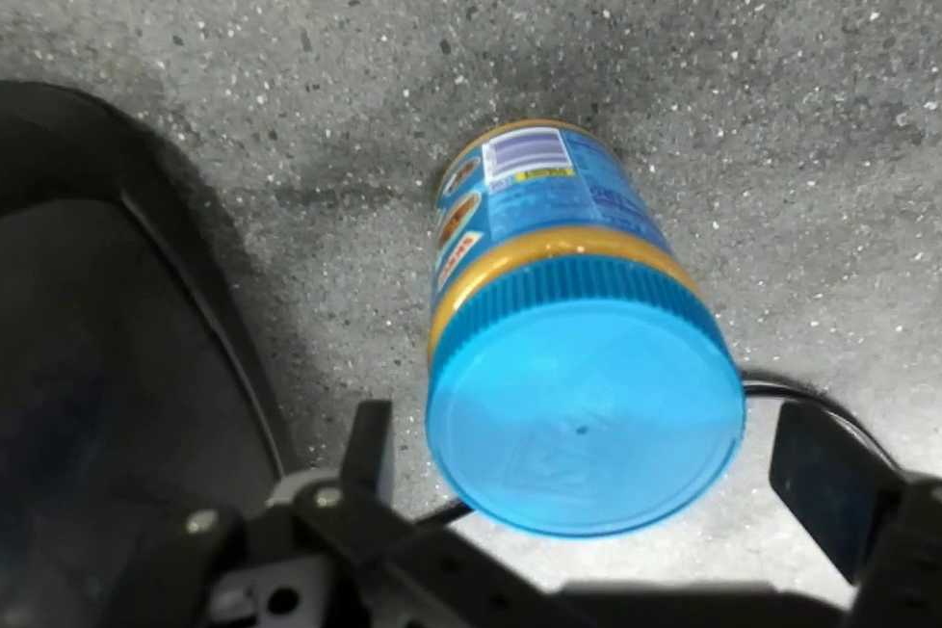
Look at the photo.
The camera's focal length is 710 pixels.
**The blue lid width? Answer in millimetres.**
69 mm

**Give me the depth of the blue lid. Answer in millimetres.**
158 mm

